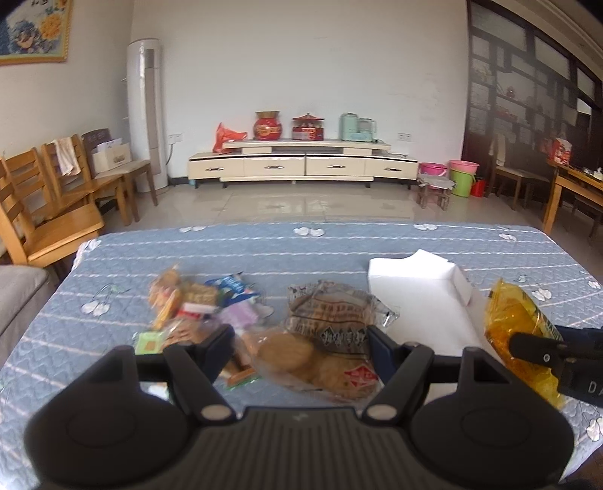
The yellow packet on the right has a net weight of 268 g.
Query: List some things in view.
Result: Snack packets, white bin, wooden chairs, cabinet, painting
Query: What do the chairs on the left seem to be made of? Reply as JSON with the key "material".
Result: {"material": "wood"}
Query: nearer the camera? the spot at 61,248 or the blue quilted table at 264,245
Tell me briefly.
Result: the blue quilted table at 264,245
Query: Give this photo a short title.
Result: Robot gripper handling snack packets
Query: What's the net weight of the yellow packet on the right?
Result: 268 g
